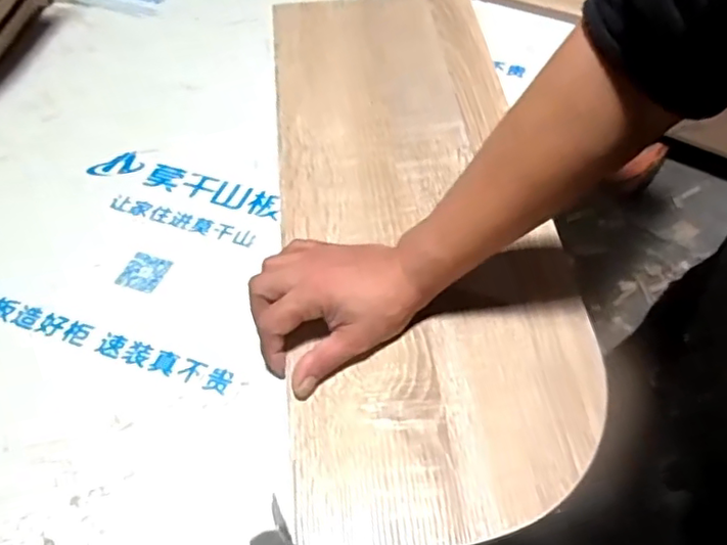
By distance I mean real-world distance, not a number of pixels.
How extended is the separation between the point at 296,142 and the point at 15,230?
248mm

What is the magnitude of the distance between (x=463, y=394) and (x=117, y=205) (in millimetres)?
346

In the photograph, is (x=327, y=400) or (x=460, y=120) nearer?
(x=327, y=400)

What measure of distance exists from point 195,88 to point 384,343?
0.374 meters

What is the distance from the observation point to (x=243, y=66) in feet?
2.214

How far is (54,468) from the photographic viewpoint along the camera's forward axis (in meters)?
0.422

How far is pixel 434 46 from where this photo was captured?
26.57 inches

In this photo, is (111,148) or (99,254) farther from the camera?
(111,148)

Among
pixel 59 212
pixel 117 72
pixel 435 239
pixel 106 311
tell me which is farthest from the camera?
pixel 117 72

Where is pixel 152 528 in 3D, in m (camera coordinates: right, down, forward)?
(-0.131, 0.160, 0.399)

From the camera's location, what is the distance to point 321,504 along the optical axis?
384 mm

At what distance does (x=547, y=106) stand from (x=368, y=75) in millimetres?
346

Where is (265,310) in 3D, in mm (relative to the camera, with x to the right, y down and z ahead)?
(-67, 26, 436)

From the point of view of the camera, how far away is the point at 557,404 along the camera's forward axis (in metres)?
0.417

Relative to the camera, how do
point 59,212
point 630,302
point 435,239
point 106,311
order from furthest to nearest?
point 630,302, point 59,212, point 106,311, point 435,239

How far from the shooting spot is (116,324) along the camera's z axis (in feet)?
1.598

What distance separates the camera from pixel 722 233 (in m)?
1.503

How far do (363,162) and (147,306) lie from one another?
0.726 ft

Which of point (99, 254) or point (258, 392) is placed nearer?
point (258, 392)

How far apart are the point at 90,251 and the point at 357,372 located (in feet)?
0.840

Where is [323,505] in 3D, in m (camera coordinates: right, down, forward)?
(-0.024, 0.143, 0.384)

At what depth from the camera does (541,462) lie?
1.291 feet

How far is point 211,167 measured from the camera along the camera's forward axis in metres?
0.584
